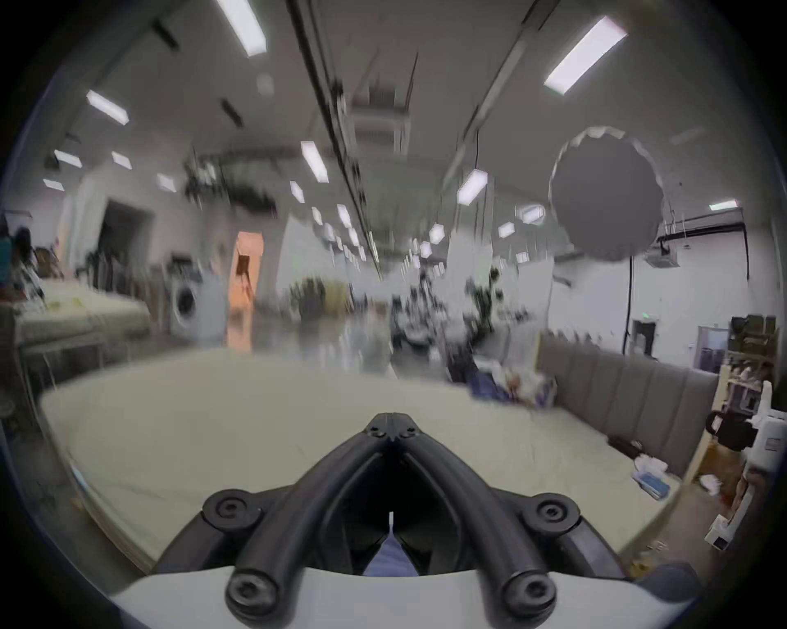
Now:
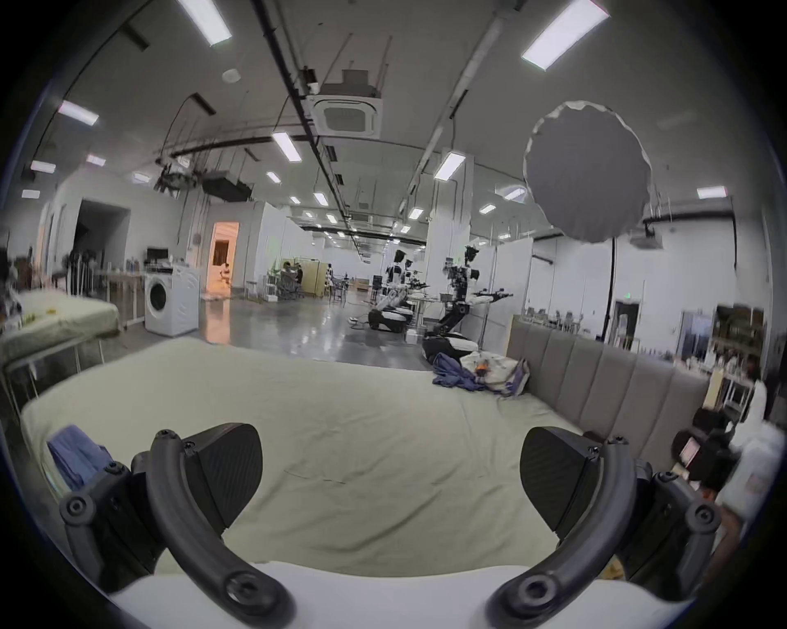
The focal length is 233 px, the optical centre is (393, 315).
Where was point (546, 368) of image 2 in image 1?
[573, 381]
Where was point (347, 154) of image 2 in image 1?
[370, 173]
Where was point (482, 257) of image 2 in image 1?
[505, 277]
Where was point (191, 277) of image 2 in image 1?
[218, 285]
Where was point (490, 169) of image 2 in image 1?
[510, 190]
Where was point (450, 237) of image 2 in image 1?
[471, 257]
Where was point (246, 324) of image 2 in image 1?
[269, 339]
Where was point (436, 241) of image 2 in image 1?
[456, 262]
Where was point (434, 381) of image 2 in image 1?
[470, 395]
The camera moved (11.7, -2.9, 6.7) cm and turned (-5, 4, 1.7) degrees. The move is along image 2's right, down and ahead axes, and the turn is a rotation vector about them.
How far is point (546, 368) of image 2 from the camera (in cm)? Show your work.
Same point in image 1: (573, 381)
Lens distortion: too large to triangulate
Depth by eye ≈ 94.8 cm
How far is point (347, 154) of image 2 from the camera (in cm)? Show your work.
Same point in image 1: (370, 173)
Lens distortion: too large to triangulate
Depth by eye ≈ 631.1 cm
